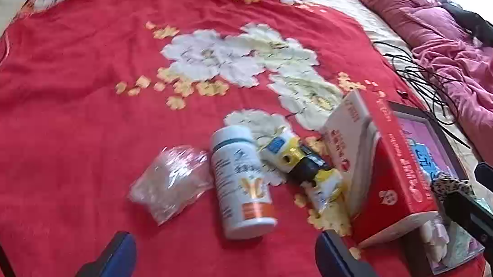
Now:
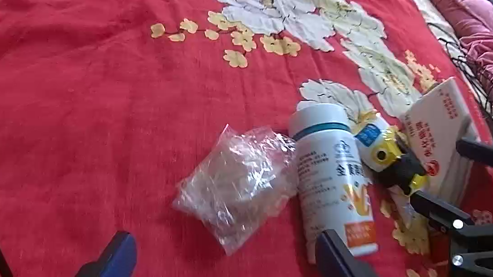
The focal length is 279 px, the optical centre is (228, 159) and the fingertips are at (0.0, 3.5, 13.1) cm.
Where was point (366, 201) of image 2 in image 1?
[261, 189]
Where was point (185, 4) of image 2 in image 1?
[142, 64]
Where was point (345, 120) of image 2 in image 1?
[249, 136]
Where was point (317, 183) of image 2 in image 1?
[224, 179]
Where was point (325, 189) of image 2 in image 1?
[228, 182]
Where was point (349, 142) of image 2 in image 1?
[247, 150]
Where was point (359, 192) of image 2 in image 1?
[253, 183]
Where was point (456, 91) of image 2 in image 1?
[358, 98]
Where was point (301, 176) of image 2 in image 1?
[215, 176]
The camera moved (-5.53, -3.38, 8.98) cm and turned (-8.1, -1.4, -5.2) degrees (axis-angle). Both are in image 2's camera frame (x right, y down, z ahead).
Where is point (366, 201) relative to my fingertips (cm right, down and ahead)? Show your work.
In image 1: (261, 189)
Lens distortion: too large to triangulate
Depth ≈ 16.4 cm
Right of the camera ≈ 9.0 cm
Down from the camera ≈ 2.7 cm
From the fingertips = (right, down, depth) − fingertips = (9.0, 2.7, 16.4) − (0.0, 3.5, 13.1) = (9.0, -0.8, 3.3) cm
Is that point where the fingertips would close? no
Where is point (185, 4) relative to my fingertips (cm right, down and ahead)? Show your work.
In image 1: (142, 64)
Lens distortion: too large to triangulate
Depth ≈ 26.0 cm
Right of the camera ≈ -4.5 cm
Down from the camera ≈ -16.5 cm
From the fingertips = (right, down, depth) − fingertips = (-4.5, -16.5, 26.0) − (0.0, 3.5, 13.1) = (-4.5, -20.0, 12.9) cm
Is that point where the fingertips would close? no
